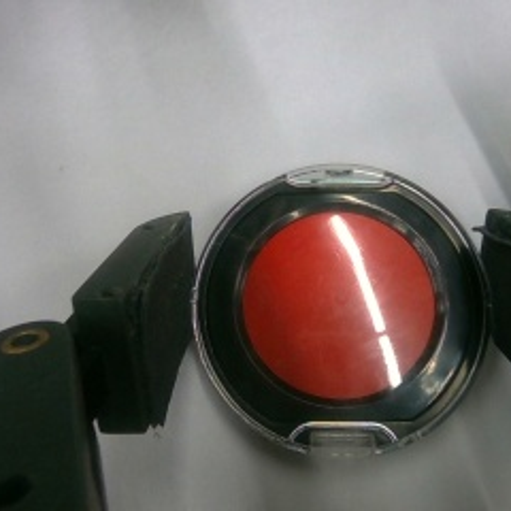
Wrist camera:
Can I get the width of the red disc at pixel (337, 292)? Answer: 3.9 cm
